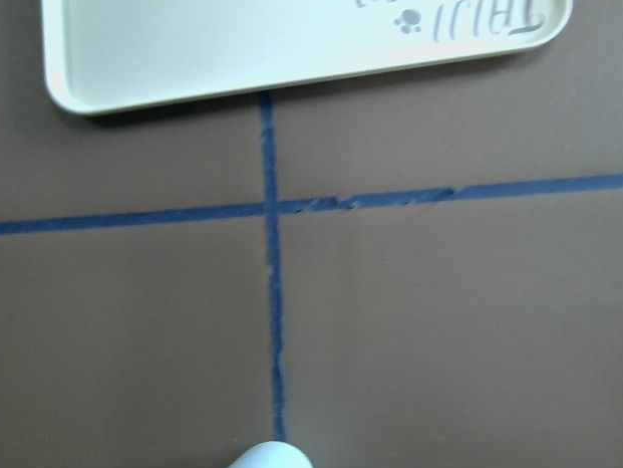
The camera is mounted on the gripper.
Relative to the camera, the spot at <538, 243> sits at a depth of 12.6 inches.
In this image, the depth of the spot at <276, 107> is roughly 13.5 inches.
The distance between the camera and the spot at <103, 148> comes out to 13.7 inches.
